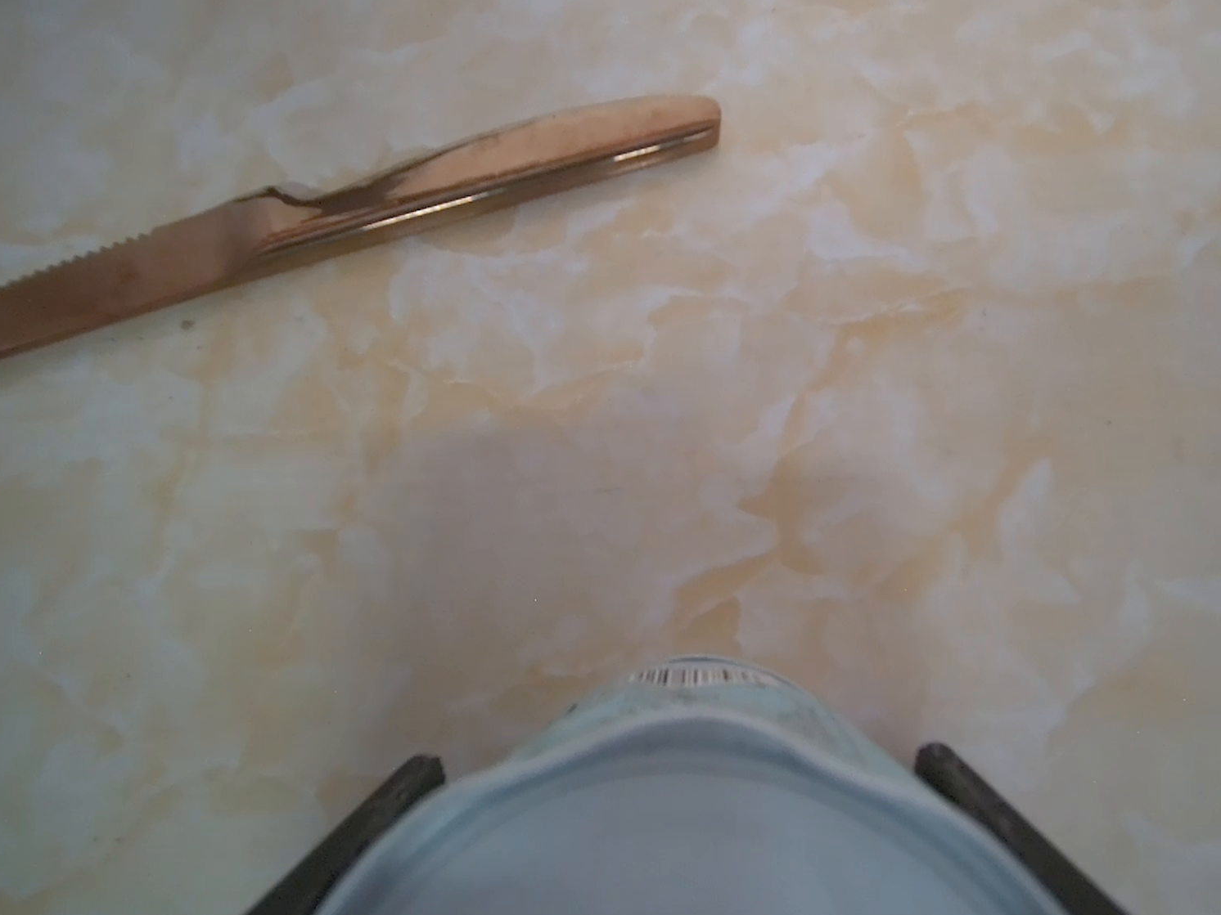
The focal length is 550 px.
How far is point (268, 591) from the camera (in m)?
0.11
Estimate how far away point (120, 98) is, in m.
0.14
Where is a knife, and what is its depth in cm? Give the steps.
Location: (281, 228)
Edge pixels: (299, 189), (320, 259)
Size in the image = √((320 - 299)² + (259 - 189)²) = 73 px
True size ≈ 1.8 cm
Distance = focal length · true size / size in the image = 550 · 1.8 / 73 = 13.6 cm
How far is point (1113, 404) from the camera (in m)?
0.11
